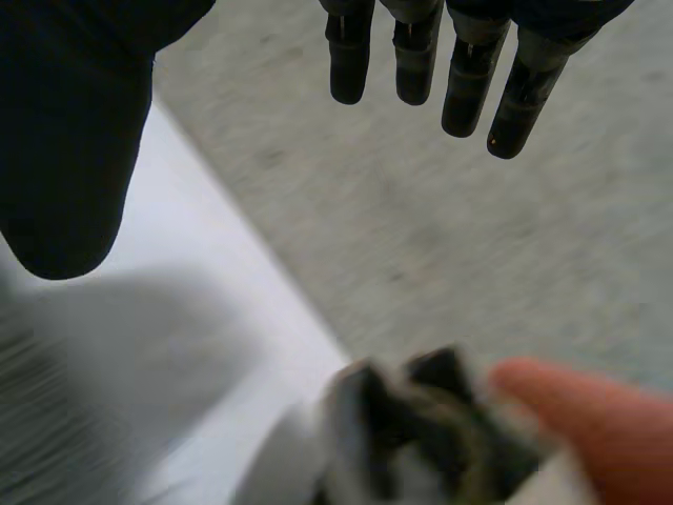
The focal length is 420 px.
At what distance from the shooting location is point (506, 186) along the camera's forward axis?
1.488ft

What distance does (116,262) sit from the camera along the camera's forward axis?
0.751ft

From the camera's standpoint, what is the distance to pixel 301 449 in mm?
268

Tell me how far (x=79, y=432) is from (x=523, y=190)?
445 mm

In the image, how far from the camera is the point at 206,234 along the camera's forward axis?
0.364 metres

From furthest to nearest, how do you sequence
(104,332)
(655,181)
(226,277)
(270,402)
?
(655,181)
(226,277)
(270,402)
(104,332)

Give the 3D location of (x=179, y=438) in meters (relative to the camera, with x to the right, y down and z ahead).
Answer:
(-0.070, 0.086, 0.186)

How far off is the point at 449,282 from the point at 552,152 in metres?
0.179

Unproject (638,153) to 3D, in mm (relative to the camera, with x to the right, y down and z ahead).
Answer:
(321, -101, 431)

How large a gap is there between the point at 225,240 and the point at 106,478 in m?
0.266

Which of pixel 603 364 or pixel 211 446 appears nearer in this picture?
pixel 211 446

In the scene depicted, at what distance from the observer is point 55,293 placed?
0.178m

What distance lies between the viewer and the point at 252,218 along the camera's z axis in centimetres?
50.0

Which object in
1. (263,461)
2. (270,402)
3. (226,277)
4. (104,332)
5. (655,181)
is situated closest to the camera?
(104,332)

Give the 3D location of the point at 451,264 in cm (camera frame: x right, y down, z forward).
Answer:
(13.4, 1.7, 46.9)

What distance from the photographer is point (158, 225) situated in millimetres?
298

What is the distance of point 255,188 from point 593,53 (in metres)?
0.396

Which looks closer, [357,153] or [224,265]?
[224,265]

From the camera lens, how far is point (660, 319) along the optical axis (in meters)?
0.439

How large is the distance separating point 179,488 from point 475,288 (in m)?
0.377

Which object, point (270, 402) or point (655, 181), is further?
point (655, 181)

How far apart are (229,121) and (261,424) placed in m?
0.367

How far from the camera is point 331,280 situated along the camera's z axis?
0.491 meters
